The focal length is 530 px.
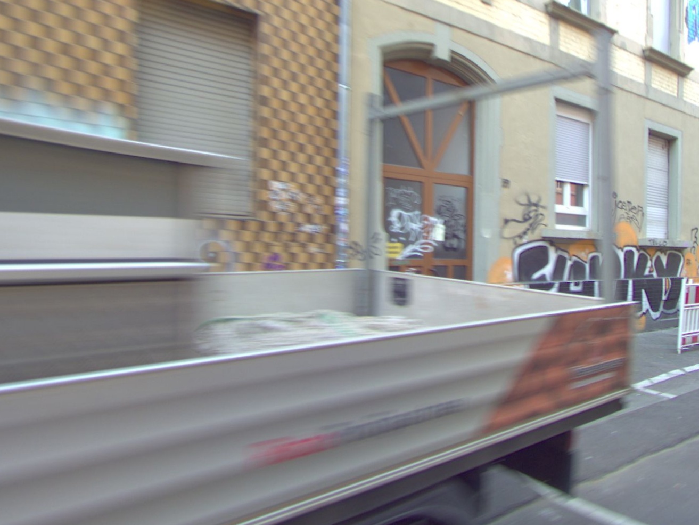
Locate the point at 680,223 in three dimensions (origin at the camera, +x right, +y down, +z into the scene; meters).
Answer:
(6.79, -0.78, 10.34)

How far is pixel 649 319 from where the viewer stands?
9.40 meters

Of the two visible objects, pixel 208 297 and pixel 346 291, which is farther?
pixel 346 291

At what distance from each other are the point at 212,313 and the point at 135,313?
16.9 inches

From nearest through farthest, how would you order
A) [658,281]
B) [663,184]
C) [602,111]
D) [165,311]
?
[602,111]
[165,311]
[658,281]
[663,184]

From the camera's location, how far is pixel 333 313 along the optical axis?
3.86 meters

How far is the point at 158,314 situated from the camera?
3.18 meters

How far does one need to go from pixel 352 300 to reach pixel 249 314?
80 cm

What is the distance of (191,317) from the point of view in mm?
3292

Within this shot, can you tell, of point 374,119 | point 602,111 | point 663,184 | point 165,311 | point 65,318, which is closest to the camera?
point 602,111

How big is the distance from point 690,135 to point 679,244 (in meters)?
2.32

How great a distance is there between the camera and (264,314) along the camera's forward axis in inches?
140

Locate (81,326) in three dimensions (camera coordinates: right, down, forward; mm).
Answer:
(-1437, 333, 2981)

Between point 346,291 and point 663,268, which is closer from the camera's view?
point 346,291

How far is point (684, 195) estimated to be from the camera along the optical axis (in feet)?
34.0

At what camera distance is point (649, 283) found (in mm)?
9534

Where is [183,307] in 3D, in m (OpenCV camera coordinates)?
(-0.99, 0.26, 3.28)

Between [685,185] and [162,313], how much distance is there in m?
10.9

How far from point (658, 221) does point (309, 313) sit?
9.26 m

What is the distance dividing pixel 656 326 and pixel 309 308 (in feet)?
27.5

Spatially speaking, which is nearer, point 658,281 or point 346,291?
point 346,291

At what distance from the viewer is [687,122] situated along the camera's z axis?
10334mm

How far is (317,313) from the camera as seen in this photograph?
3808 mm
